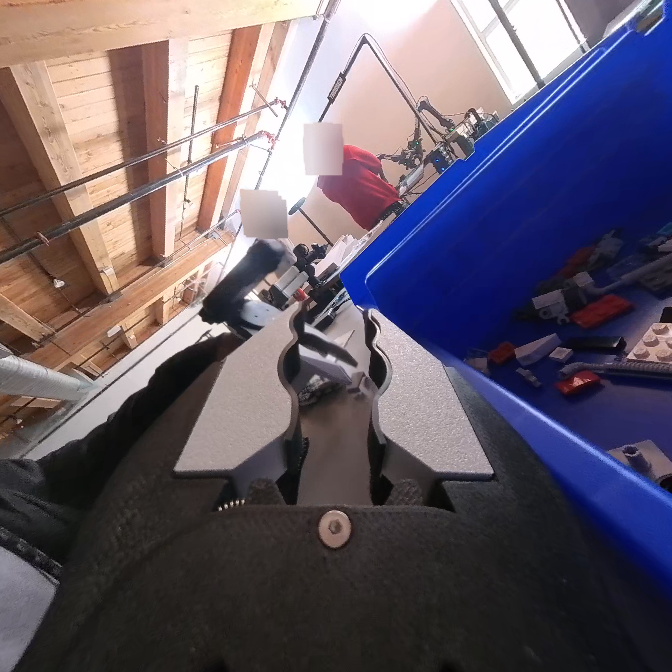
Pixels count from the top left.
further back: pixel 212,140 or the bin @ 508,254 = Pixel 212,140.
pixel 220,176 distance from lens = 16 feet.
pixel 68,254 observed depth = 13 feet.
pixel 56,314 depth (from camera) = 16 feet.
